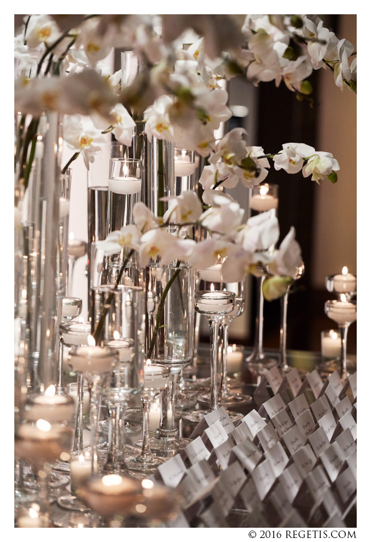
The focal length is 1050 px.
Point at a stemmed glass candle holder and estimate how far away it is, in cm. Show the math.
Position in the image: (261, 205)
Opposite edges: (259, 373), (266, 183)
Size in pixels = sqrt((266 - 259)^2 + (373 - 183)^2) = 190 px
Physical size: about 51.4 cm
Distance = focal length * physical size / size in pixels = 1050 * 51.4 / 190 = 284.1 cm
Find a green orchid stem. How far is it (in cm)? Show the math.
Position in the image: (162, 310)
Opposite edges: (147, 358), (178, 261)
Size in pixels = sqrt((178 - 147)^2 + (358 - 261)^2) = 102 px
Physical size: about 18.8 cm
Distance = focal length * physical size / size in pixels = 1050 * 18.8 / 102 = 193.5 cm
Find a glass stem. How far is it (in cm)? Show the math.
Position in the image: (214, 361)
Opposite edges: (213, 409), (214, 316)
Size in pixels = sqrt((214 - 213)^2 + (409 - 316)^2) = 93 px
Physical size: about 18.7 cm
Distance = focal length * physical size / size in pixels = 1050 * 18.7 / 93 = 211.1 cm
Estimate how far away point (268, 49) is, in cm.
176.0
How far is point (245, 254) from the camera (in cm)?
161.3
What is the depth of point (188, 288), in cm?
193.1
